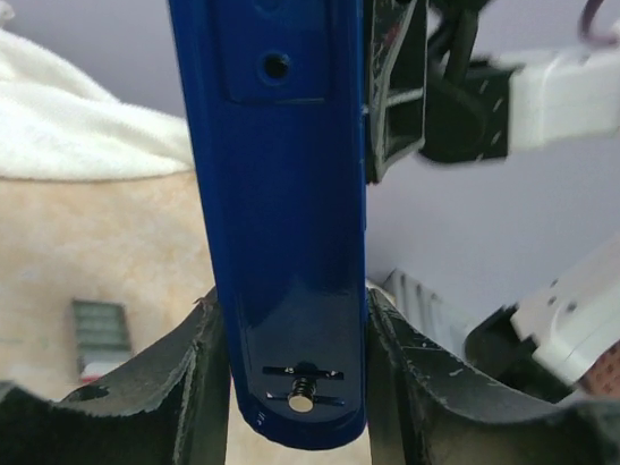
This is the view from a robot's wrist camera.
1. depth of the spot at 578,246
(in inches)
28 inches
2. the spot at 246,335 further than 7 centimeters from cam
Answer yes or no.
Yes
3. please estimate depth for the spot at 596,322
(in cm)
39 centimeters
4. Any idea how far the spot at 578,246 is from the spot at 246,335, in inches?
28 inches
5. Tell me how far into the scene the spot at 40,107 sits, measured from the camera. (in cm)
50 centimeters
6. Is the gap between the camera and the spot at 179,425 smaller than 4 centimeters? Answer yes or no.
No
